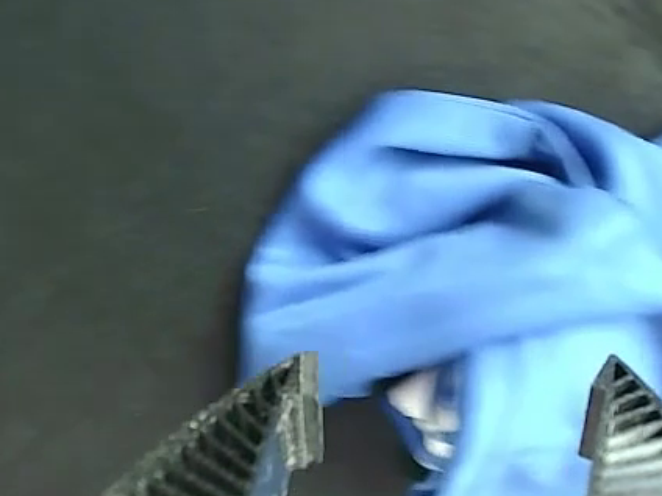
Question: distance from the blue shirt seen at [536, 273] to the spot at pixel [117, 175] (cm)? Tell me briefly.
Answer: That's roughly 15.8 cm.

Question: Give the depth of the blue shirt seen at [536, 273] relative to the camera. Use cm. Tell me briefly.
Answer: 22.9 cm.

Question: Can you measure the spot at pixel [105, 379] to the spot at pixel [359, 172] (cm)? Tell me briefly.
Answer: Straight line: 12.7 cm.

